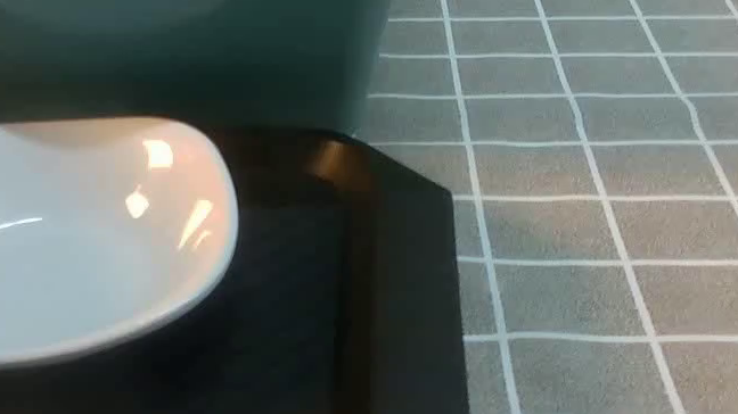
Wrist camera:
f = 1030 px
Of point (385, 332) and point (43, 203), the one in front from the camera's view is point (385, 332).
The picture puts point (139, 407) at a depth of 0.303 m.
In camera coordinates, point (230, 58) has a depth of 0.395 m.
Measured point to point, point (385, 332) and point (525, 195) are 0.137 m apart.
